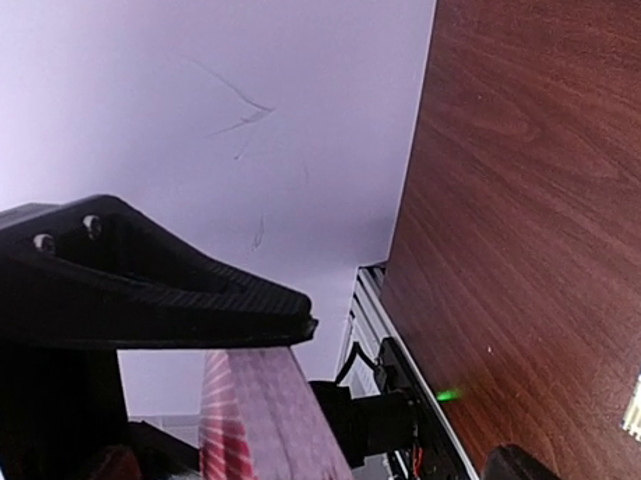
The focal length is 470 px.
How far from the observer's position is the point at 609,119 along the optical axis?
23.3 centimetres

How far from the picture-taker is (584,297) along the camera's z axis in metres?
0.260

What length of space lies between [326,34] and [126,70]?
20.5 cm

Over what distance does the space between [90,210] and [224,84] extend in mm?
371

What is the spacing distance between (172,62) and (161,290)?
1.326 feet

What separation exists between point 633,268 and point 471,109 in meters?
0.200

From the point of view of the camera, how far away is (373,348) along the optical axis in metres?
0.591

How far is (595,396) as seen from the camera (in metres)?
0.246

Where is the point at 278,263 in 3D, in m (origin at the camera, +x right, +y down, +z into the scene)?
(-0.053, 0.029, 0.596)

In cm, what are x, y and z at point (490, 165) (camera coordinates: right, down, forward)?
(13.3, -5.8, 35.2)

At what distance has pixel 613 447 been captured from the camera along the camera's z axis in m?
0.226

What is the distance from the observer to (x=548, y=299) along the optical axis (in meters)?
0.293

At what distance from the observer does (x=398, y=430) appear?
442mm

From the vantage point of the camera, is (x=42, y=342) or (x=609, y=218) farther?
(x=609, y=218)

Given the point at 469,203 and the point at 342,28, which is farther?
the point at 342,28

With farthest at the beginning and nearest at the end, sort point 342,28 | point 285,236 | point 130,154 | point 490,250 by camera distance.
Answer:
point 285,236, point 130,154, point 342,28, point 490,250

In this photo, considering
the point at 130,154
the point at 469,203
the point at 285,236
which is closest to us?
the point at 469,203

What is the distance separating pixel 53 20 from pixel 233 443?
46.5 cm

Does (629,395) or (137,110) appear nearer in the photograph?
(629,395)

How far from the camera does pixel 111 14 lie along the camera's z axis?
395mm

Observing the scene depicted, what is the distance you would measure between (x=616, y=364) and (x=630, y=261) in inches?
2.37

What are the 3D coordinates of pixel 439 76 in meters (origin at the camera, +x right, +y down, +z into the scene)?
(0.112, -0.153, 0.417)

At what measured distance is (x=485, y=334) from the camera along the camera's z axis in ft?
1.196
